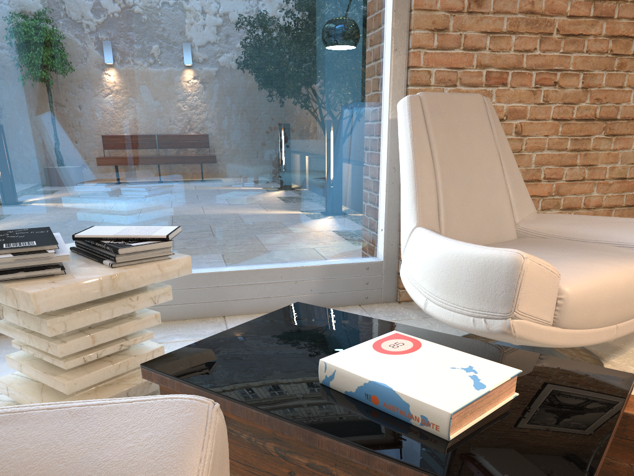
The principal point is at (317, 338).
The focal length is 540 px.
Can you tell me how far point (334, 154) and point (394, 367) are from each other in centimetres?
175

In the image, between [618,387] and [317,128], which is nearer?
[618,387]

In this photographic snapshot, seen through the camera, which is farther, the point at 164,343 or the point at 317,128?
the point at 317,128

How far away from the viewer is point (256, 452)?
1.15 meters

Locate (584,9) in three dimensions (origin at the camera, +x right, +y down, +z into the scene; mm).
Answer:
(1247, -1535, 2520)

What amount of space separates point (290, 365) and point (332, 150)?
163cm

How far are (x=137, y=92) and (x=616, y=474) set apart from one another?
2.24 meters

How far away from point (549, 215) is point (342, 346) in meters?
1.42

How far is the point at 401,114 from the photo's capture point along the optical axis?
84.5 inches

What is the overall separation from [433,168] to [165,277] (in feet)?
3.77

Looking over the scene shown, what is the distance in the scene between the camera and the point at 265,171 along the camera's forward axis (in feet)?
8.29

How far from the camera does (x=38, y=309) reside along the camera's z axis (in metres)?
1.29

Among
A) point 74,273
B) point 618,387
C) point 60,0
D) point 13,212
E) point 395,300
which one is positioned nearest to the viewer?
point 618,387

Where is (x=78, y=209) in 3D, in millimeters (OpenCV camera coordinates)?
(-1055, -573, 2392)

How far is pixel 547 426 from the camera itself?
3.23ft

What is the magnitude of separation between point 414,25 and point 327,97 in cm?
48

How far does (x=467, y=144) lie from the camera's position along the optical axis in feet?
7.25

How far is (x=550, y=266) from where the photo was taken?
5.02 feet

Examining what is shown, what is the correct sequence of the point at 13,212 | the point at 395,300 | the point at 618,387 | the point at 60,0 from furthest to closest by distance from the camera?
the point at 395,300
the point at 13,212
the point at 60,0
the point at 618,387

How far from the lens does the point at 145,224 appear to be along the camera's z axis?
248cm

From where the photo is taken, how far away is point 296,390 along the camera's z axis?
1128 millimetres

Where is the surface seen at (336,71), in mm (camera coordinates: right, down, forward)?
(88, -1210, 2448)
